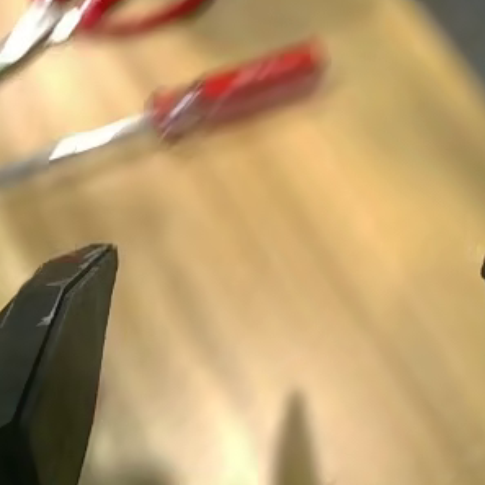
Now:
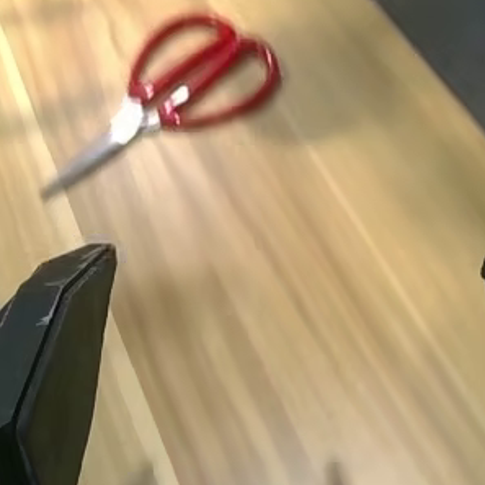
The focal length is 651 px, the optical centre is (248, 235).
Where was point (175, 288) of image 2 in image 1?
[101, 229]
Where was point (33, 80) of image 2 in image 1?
out of view
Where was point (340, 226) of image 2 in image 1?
[295, 154]
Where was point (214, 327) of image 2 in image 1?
[150, 276]
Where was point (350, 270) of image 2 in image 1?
[307, 207]
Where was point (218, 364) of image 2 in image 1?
[156, 321]
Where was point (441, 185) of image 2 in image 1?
[408, 108]
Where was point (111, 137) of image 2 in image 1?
[12, 49]
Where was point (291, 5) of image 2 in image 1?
out of view
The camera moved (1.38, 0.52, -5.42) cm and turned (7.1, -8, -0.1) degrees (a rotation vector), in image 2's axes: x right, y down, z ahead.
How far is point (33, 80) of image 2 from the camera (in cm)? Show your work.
Match in image 1: out of view, so can't triangulate
Depth ≈ 41.9 cm
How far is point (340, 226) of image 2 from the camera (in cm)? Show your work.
Match in image 1: (295, 154)
Lens distortion: small
With the camera's turn undone = (295, 154) rotated by (-7.1, 8, 0.1) degrees = (387, 235)
Disparity in x = 387 - 340 = 47 px
Pixels from centre = 387 - 248 = 139 px
Depth = (focal length · move right - pixels from centre · move ahead) / disparity = (651 · 1.38 - 139 · (-5.42)) / 47 = (898.38 - (-753.38)) / 47 = 1651.76 / 47 = 35.1 cm
